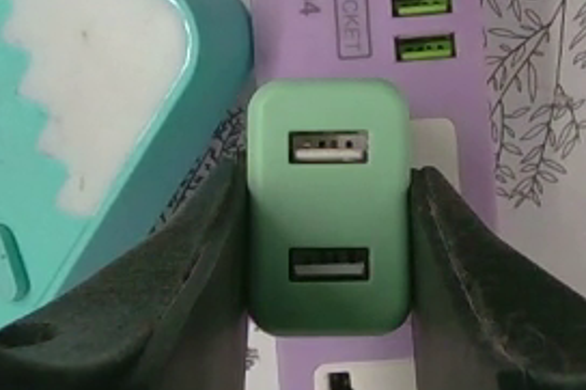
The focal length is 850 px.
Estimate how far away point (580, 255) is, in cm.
20.4
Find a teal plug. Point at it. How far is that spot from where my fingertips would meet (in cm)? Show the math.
Where the fingertips would meet: at (334, 183), depth: about 14.9 cm
Teal plug: at (328, 141), depth: about 13.2 cm
Ahead = object depth - fingertip depth = 13.2 - 14.9 = -1.7 cm
Right of the fingertips: about -0.1 cm
Down from the fingertips: about -0.9 cm
Distance = sqrt(ahead^2 + right^2 + down^2) = sqrt((-1.7)^2 + (-0.1)^2 + (-0.9)^2) = 1.9 cm
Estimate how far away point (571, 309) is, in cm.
8.3
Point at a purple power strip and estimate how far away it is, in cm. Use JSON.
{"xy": [319, 1], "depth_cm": 17.9}
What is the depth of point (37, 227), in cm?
17.2
